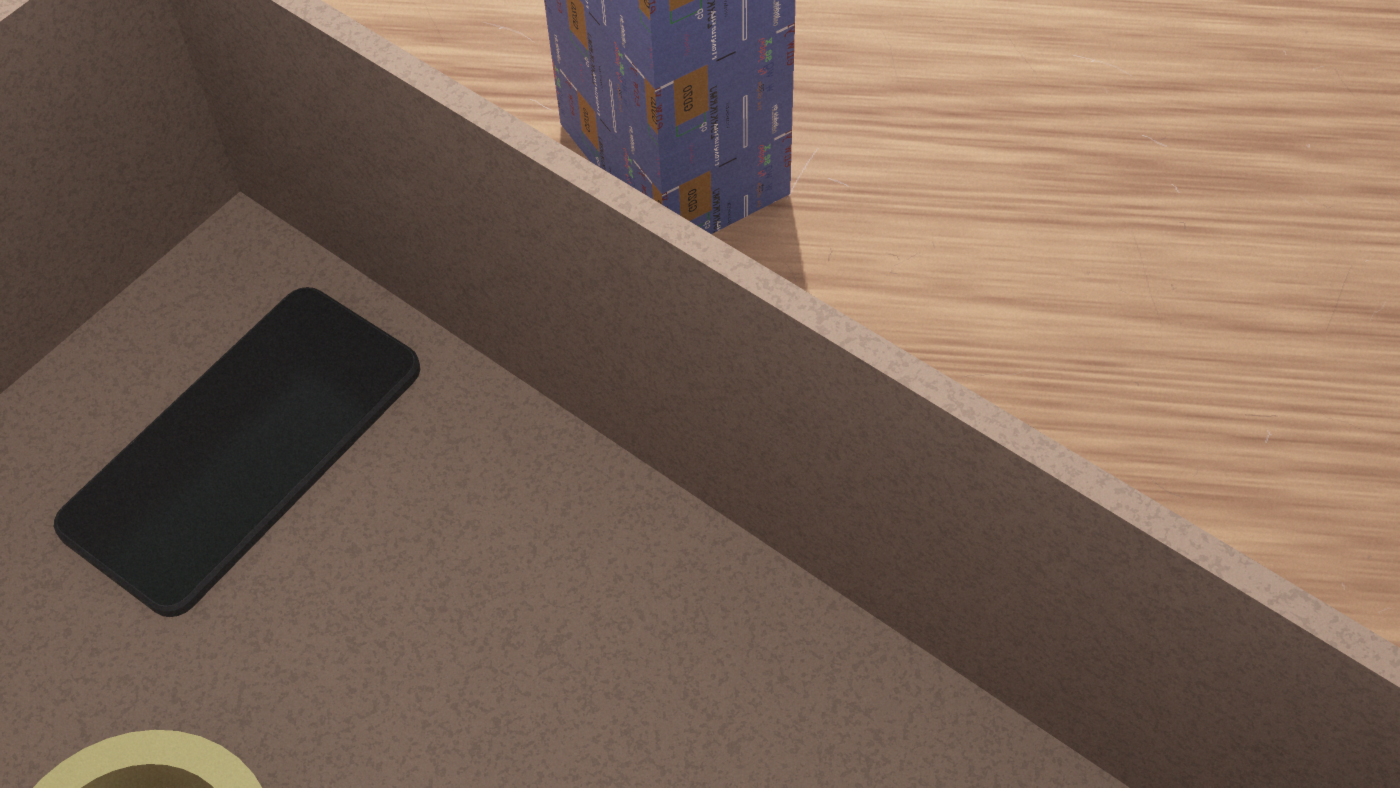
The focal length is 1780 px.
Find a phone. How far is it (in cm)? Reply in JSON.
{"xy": [236, 450], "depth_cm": 75.5}
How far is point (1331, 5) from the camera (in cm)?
90.0
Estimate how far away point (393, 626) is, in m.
0.72
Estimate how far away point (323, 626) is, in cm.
71.7
